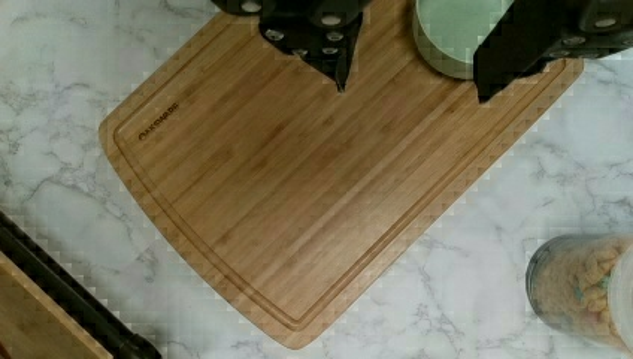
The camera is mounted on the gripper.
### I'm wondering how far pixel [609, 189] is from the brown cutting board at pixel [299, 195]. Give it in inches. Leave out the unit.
12.0

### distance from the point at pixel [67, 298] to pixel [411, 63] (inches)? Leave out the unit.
14.5

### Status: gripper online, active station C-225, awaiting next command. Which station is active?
Station C-225

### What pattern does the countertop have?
It has a marble-like pattern of grey veins on white.

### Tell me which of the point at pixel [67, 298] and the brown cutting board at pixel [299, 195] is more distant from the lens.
brown cutting board

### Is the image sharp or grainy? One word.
Grainy

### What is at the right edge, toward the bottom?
A clear container with tan contents

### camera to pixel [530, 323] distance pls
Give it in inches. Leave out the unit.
17.2

